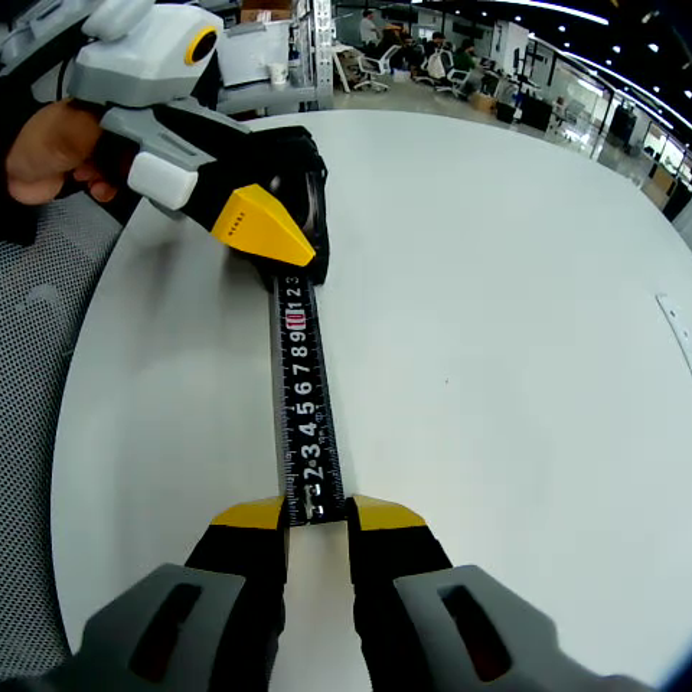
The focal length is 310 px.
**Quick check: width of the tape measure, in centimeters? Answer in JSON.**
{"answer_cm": 2.2}

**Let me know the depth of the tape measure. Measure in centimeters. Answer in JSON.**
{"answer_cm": 11.1}

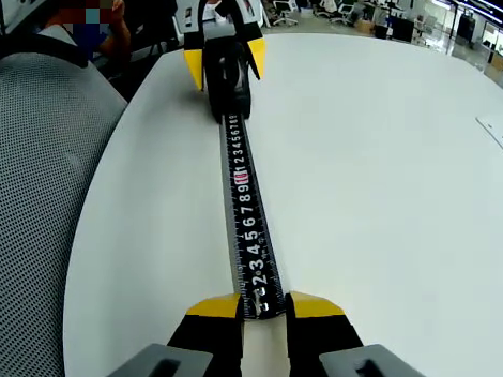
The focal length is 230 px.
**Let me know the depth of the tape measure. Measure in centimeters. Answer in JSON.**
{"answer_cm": 12.2}

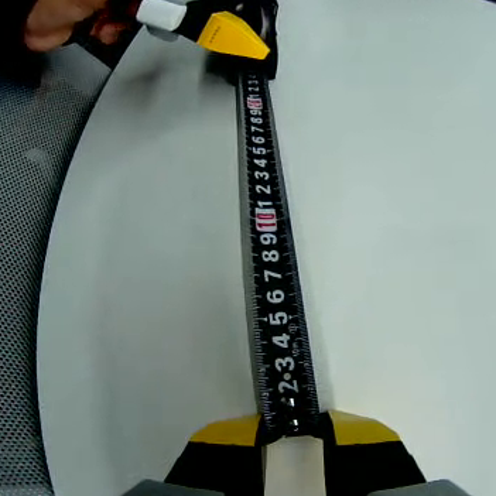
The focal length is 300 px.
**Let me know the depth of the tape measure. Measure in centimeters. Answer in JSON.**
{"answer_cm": 12.0}

